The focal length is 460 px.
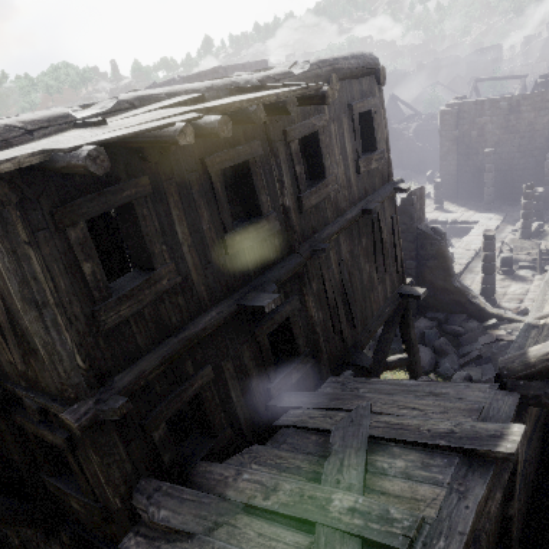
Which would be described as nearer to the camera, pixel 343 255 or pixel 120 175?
pixel 120 175

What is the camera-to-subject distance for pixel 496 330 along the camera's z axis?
55.4 feet

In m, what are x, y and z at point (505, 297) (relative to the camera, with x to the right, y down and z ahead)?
(10.28, 1.09, 20.79)

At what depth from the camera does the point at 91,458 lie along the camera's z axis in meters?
5.49

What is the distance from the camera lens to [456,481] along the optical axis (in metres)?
4.73

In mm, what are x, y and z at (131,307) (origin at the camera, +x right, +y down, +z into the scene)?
(-1726, 413, 5520)

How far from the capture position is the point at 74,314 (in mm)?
5005

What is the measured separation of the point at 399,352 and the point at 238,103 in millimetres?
14162

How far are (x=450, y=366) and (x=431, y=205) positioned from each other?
73.9 ft

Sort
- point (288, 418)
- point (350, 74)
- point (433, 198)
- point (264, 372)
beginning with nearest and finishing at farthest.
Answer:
point (288, 418)
point (264, 372)
point (350, 74)
point (433, 198)

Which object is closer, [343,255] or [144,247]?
[144,247]

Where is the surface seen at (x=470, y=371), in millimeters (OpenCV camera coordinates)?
(6563, 3275, 15390)

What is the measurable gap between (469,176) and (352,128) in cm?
2868

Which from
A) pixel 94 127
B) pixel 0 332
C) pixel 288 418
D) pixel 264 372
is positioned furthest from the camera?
pixel 264 372

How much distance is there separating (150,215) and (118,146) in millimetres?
970

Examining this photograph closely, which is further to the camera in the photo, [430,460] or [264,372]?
[264,372]

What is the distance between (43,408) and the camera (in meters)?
5.55

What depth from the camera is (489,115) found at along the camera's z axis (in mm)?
32939

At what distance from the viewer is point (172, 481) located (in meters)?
6.03

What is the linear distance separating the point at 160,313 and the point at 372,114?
7084 mm

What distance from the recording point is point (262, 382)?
304 inches

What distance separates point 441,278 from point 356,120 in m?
9.95

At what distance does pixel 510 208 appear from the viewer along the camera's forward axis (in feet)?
105
